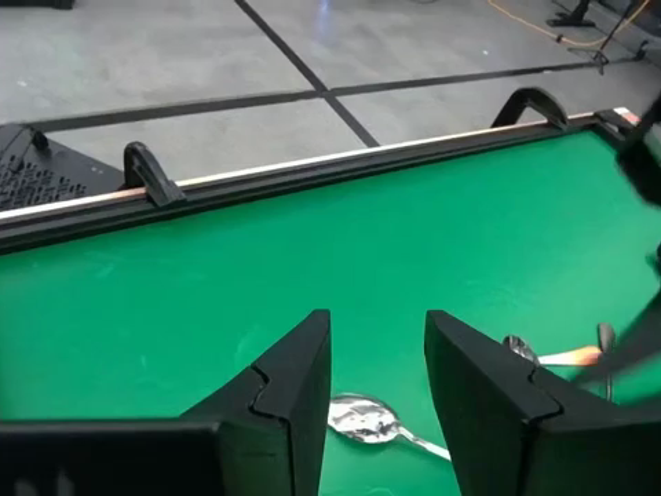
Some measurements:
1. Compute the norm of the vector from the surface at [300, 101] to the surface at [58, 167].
1468 millimeters
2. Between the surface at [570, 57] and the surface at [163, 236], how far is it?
3897 millimeters
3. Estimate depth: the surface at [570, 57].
3388 millimeters
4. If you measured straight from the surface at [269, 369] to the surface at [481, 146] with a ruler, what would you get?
576 millimeters
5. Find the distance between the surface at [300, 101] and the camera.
2069 millimeters
